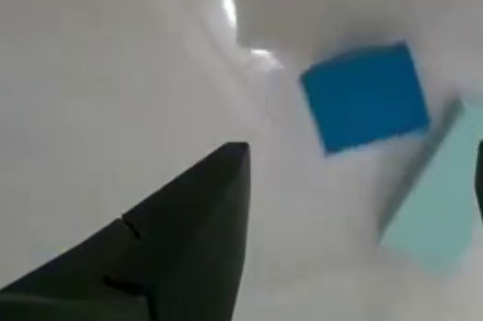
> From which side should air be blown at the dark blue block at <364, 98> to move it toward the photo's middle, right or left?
right
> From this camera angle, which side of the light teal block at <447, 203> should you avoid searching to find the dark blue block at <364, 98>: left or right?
right
